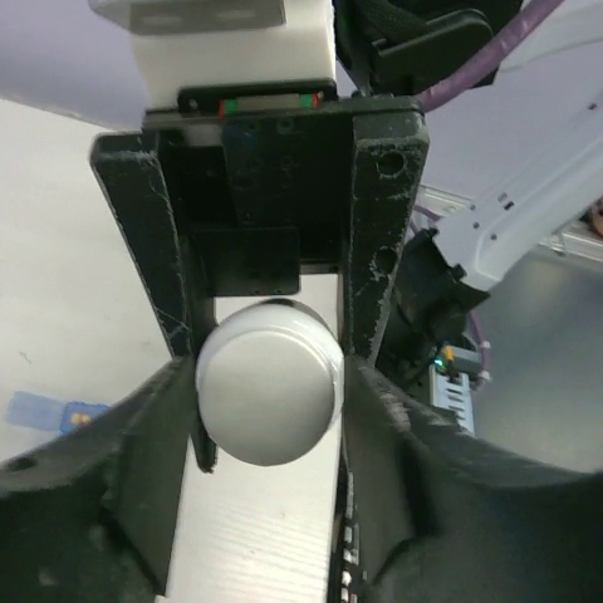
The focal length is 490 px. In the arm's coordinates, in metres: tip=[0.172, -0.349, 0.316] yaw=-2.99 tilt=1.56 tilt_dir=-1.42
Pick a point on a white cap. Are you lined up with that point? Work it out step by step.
White cap: at (270, 371)
Going straight down, the gripper lands at: (266, 363)
Error right in the image: about 0.000 m
Error up in the image: about -0.007 m
Image right, in the arm's axes = (cos(yaw), sin(yaw)) = (cos(-2.99), sin(-2.99)) = (-0.989, -0.151)
Image up, in the arm's axes = (-sin(yaw), cos(yaw)) = (0.151, -0.989)
Move = error right * image right + error up * image up = 0.000 * (-0.989, -0.151) + (-0.007) * (0.151, -0.989) = (-0.001, 0.007) m
Target = tip + move = (0.172, -0.349) + (-0.001, 0.007) = (0.171, -0.342) m
Distance to move = sqrt((-0.001)^2 + 0.007^2) = 0.007 m
Lined up (within 0.02 m)? 0.007 < 0.02, so yes
